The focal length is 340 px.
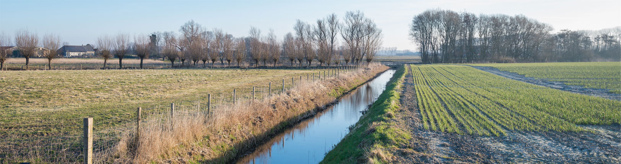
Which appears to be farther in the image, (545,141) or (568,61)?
(568,61)

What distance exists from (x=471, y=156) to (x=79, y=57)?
268 ft

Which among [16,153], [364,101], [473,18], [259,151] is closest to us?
[16,153]

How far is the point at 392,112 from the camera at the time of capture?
12070 mm

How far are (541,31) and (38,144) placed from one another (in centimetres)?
9232

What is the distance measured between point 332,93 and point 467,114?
400 inches

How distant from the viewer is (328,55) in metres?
59.2

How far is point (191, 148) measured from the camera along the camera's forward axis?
8.33 metres

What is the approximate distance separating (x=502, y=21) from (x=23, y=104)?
281 feet

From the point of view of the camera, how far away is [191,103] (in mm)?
14508

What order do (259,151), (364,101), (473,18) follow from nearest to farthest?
(259,151), (364,101), (473,18)

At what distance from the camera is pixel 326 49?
66.9 m

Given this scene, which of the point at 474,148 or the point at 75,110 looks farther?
the point at 75,110

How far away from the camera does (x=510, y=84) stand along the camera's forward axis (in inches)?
944

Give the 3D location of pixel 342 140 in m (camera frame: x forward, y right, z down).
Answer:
(10.99, 1.01, 1.86)

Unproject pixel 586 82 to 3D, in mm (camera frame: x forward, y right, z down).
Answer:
(24531, 19672, 0)

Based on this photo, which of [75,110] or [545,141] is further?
[75,110]

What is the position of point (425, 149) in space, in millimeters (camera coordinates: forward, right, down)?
(7902, 2648, 1546)

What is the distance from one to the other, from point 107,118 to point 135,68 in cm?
4192

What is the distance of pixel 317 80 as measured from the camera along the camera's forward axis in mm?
23953

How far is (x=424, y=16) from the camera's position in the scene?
7956cm

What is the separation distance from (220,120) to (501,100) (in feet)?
40.8

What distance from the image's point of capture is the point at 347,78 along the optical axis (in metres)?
29.1
